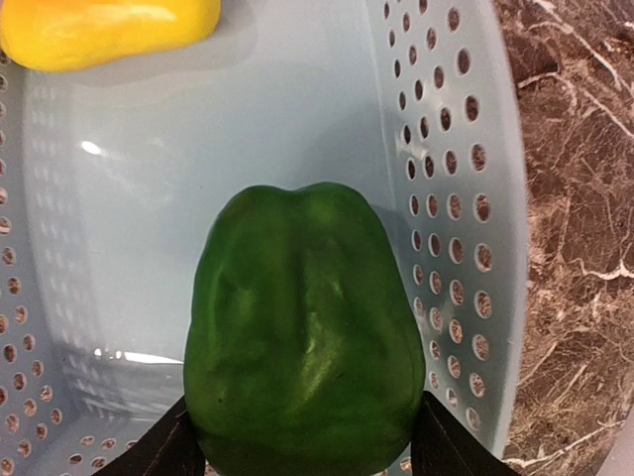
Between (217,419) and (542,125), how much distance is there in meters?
0.220

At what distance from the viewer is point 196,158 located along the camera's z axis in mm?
146

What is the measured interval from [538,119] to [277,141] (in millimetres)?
157

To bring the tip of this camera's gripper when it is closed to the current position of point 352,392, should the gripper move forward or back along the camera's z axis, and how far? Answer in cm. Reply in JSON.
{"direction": "back", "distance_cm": 2.0}

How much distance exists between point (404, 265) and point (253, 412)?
0.105 metres

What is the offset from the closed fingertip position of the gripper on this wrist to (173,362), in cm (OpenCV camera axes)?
(-6.8, 1.1, 6.2)

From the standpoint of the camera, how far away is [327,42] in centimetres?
14.5

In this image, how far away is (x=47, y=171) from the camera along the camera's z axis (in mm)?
138

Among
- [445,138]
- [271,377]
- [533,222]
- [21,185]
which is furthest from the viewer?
[533,222]

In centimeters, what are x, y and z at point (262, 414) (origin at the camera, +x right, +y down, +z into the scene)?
(-1.1, 4.1, 7.2)

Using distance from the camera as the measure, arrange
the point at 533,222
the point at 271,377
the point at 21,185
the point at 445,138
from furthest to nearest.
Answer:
1. the point at 533,222
2. the point at 21,185
3. the point at 445,138
4. the point at 271,377

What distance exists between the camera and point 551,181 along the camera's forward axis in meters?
0.169

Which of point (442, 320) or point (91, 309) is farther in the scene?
point (91, 309)

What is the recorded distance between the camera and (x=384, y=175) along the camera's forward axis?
0.154m

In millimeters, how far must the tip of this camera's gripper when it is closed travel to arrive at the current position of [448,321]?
61

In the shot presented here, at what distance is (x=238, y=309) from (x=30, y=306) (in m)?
0.142

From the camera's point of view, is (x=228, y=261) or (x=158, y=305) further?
(x=158, y=305)

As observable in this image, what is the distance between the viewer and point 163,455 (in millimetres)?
62

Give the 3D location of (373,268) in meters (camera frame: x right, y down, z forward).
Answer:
(0.016, 0.007, 0.082)

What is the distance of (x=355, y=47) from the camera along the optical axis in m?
0.146

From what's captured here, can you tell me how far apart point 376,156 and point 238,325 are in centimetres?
11.0

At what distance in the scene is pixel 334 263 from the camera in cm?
7.8

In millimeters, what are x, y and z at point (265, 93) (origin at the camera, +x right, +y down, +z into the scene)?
(-19, -66, 146)

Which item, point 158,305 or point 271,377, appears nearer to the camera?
point 271,377

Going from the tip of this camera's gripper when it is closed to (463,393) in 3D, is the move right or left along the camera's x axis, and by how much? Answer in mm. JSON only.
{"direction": "right", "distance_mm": 57}

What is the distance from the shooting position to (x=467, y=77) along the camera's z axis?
0.282 feet

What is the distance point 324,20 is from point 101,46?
104 millimetres
